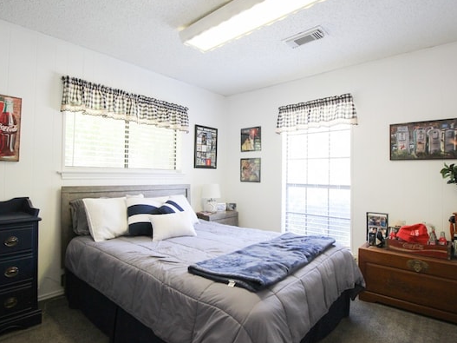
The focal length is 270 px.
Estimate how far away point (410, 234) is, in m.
2.646
